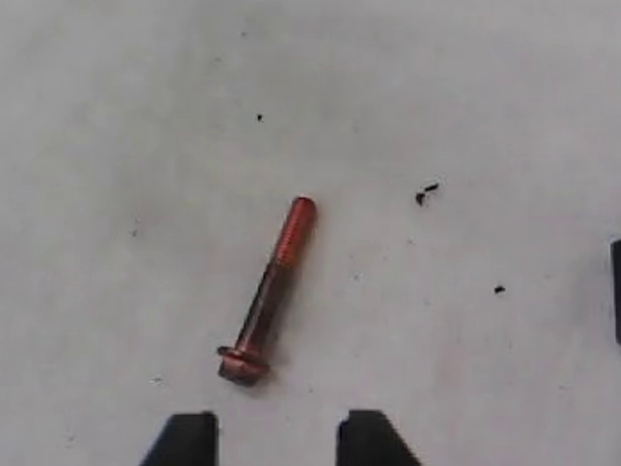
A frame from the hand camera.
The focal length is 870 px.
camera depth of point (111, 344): 33 centimetres
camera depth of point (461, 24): 35 centimetres
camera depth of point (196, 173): 35 centimetres
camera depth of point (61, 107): 37 centimetres
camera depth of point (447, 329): 31 centimetres
